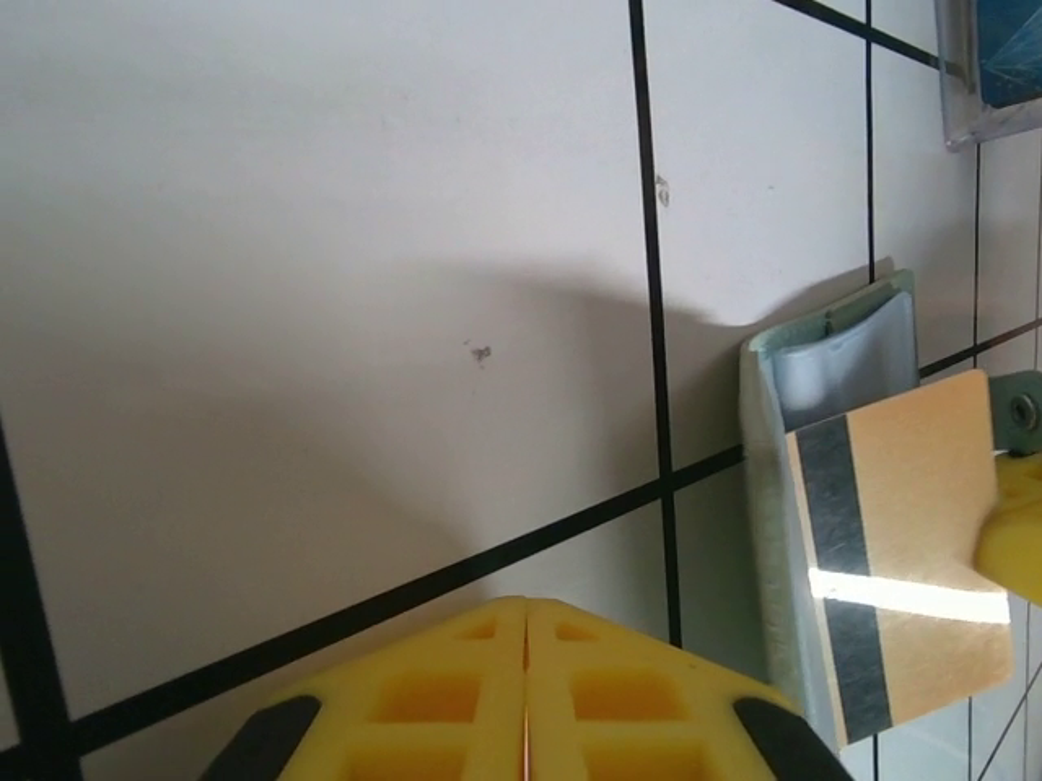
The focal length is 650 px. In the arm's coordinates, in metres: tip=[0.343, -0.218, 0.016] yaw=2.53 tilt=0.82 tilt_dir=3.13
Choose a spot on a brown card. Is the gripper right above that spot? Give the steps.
Brown card: pixel (912, 554)
Going straight down, the gripper lands at: (495, 614)
Gap right in the picture ~ 0.102 m
Gap up in the picture ~ -0.004 m
Picture right, in the arm's axes = (cos(yaw), sin(yaw)) = (cos(2.53), sin(2.53)) = (-0.819, 0.574)
Picture up, in the arm's axes = (-sin(yaw), cos(yaw)) = (-0.574, -0.819)
Move = gap right * picture right + gap up * picture up = 0.102 * (-0.819, 0.574) + (-0.004) * (-0.574, -0.819) = (-0.081, 0.062) m
Target = tip + move = (0.343, -0.218) + (-0.081, 0.062) = (0.262, -0.156) m
Distance to move = sqrt((-0.081)**2 + 0.062**2) = 0.102 m
Lined up (within 0.02 m)? 0.102 >= 0.02, so no
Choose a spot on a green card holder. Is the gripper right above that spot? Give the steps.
Green card holder: pixel (769, 521)
Going straight down, the gripper lands at: (495, 614)
Gap right in the picture ~ 0.068 m
Gap up in the picture ~ 0.005 m
Picture right, in the arm's axes = (cos(yaw), sin(yaw)) = (cos(2.53), sin(2.53)) = (-0.819, 0.574)
Picture up, in the arm's axes = (-sin(yaw), cos(yaw)) = (-0.574, -0.819)
Move = gap right * picture right + gap up * picture up = 0.068 * (-0.819, 0.574) + 0.005 * (-0.574, -0.819) = (-0.059, 0.035) m
Target = tip + move = (0.343, -0.218) + (-0.059, 0.035) = (0.284, -0.183) m
Distance to move = sqrt((-0.059)**2 + 0.035**2) = 0.069 m
Lined up (within 0.02 m)? 0.069 >= 0.02, so no
